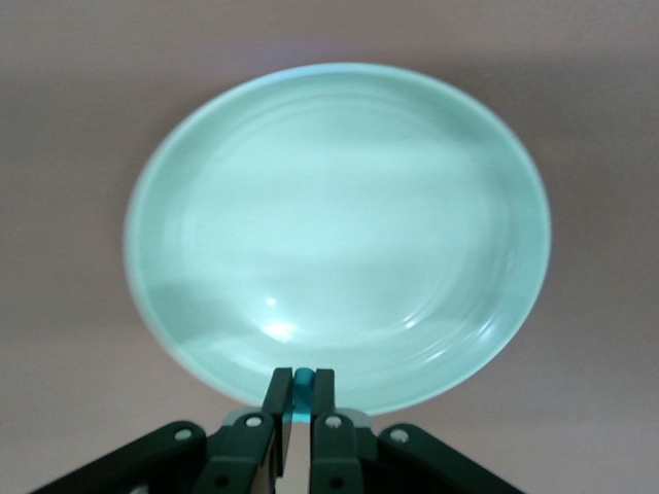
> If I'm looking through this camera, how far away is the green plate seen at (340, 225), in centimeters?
~20.2 cm
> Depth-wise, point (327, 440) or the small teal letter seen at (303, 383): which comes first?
Point (327, 440)
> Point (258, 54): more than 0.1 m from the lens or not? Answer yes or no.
Yes
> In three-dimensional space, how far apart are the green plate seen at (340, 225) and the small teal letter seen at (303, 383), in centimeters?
~8.2 cm
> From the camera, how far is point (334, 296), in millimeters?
~224 mm
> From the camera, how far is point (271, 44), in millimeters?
~162 mm
